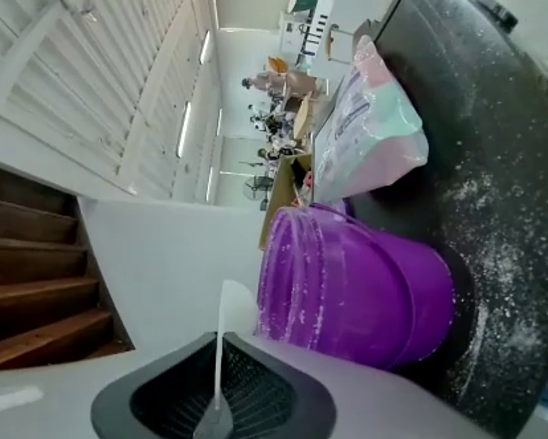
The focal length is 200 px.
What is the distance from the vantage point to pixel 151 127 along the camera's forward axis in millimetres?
2543

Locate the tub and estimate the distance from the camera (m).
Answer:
[360, 280], 0.131 m

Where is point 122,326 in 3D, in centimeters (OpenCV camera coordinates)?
(-109.1, 80.5, 108.1)

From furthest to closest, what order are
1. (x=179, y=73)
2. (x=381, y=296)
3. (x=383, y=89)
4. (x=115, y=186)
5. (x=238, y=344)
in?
(x=179, y=73)
(x=115, y=186)
(x=383, y=89)
(x=381, y=296)
(x=238, y=344)

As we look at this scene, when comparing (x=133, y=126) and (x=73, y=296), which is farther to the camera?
(x=133, y=126)

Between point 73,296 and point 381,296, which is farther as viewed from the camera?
point 73,296

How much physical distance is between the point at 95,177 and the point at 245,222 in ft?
4.51

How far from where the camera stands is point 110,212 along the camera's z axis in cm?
130.8

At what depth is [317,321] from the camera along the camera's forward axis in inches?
4.64

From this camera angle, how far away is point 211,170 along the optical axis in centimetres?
443.6

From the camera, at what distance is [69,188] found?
98.3 centimetres

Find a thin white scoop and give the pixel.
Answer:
(220, 338)

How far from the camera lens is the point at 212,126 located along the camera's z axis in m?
4.48

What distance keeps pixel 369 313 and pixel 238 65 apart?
5770mm

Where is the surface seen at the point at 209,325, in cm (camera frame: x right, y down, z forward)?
(-44.2, 77.7, 128.7)

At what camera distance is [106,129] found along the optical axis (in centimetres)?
157.4

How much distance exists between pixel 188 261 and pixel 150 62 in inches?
116.48

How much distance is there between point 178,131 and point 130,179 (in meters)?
2.13

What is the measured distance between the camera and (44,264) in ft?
2.25
